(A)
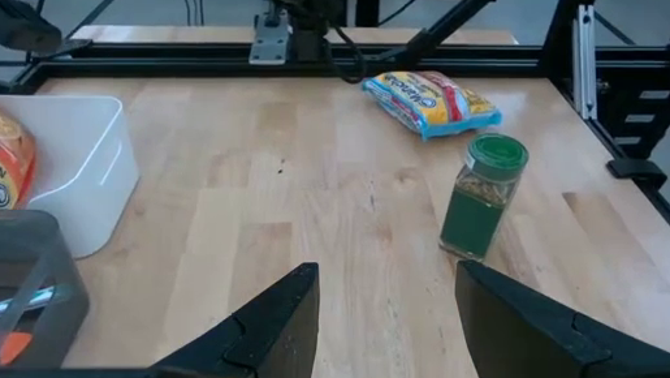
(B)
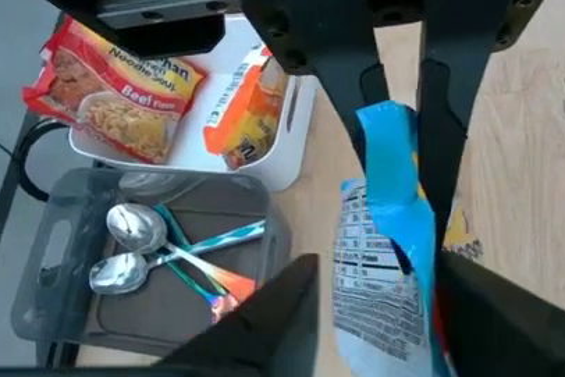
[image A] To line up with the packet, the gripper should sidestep right.
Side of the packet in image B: left.
